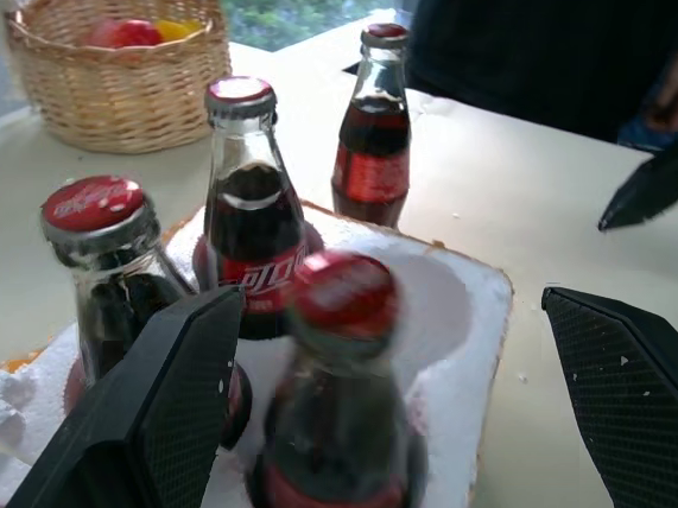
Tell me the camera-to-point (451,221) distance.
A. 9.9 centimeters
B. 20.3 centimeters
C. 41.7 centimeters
C
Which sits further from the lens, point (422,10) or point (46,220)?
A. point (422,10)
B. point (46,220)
A
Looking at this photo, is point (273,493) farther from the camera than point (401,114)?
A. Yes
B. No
B
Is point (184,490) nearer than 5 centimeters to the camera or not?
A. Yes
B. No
B
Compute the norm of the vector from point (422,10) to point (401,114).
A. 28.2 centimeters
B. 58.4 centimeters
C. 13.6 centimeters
B
